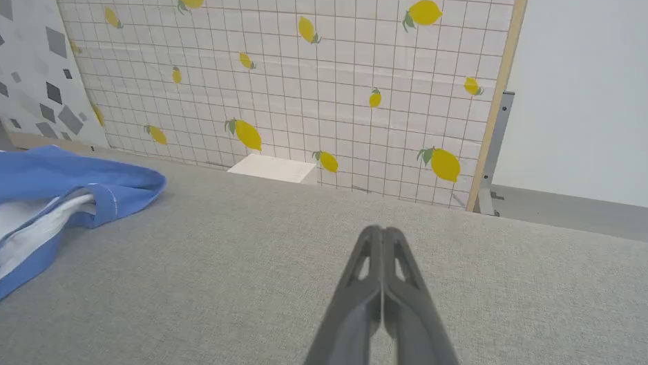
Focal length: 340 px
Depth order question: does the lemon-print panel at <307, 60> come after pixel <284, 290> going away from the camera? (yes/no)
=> Yes.
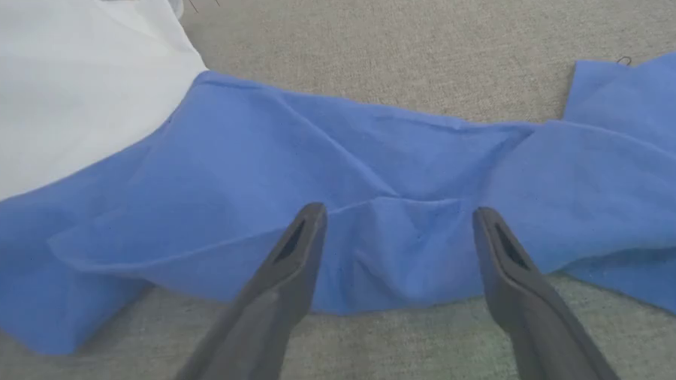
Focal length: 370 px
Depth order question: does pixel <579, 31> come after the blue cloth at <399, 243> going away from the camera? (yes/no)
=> Yes.
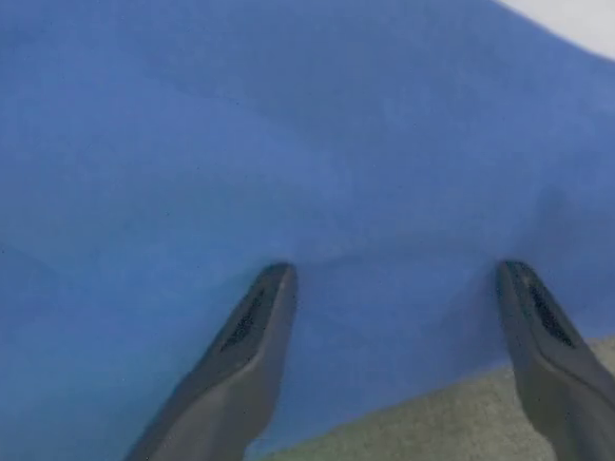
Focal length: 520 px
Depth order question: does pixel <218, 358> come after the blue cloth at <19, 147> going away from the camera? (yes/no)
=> No.
